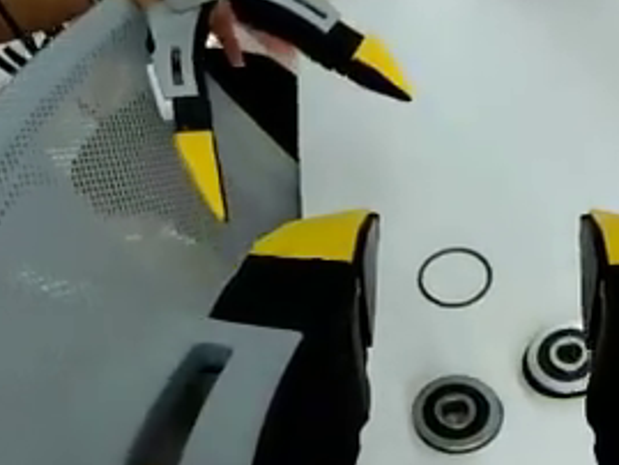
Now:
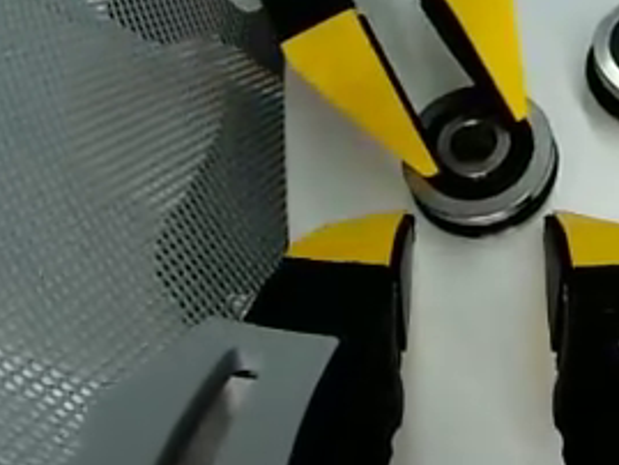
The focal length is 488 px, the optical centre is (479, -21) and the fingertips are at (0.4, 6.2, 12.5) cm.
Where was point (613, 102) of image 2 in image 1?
[539, 387]
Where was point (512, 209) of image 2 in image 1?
[480, 442]
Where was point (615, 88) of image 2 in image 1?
[543, 382]
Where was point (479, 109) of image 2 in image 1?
[457, 391]
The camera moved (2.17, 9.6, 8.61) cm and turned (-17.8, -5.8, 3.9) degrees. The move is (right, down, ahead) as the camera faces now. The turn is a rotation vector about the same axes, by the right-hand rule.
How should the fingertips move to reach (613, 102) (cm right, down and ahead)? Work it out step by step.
In image 1: (539, 387)
Lens distortion: too large to triangulate
Depth by eye ≈ 13.5 cm
Right of the camera ≈ 3.9 cm
Down from the camera ≈ 3.6 cm
Offset = (right, down, depth) - fingertips = (3.9, 3.6, 13.5) - (0.4, 6.2, 12.5) = (3.5, -2.6, 1.0) cm
Between the fingers? no
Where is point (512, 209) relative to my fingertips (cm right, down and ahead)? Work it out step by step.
In image 1: (480, 442)
Lens distortion: too large to triangulate
Depth by eye ≈ 11.2 cm
Right of the camera ≈ 0.8 cm
Down from the camera ≈ 5.7 cm
Offset = (right, down, depth) - fingertips = (0.8, 5.7, 11.2) - (0.4, 6.2, 12.5) = (0.4, -0.5, -1.3) cm
Between the fingers? yes
